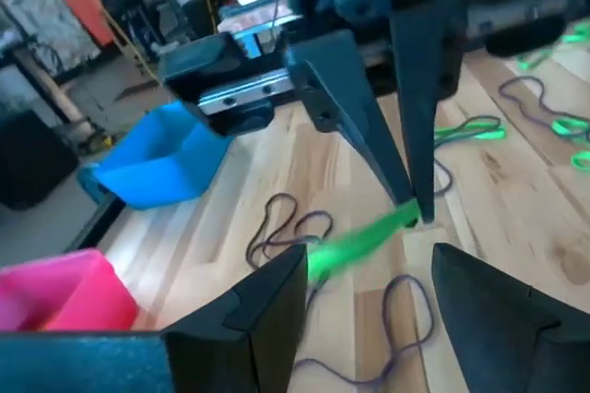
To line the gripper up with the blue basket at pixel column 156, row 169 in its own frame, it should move 8.9 inches to the left and 2.0 inches down.
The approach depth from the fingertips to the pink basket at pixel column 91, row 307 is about 5.0 inches.
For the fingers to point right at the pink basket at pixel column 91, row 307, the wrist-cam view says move down.
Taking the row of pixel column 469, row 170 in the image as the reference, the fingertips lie below it.
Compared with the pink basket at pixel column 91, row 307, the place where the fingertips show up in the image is higher.
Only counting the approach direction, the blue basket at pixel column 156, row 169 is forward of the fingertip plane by 11.7 inches.
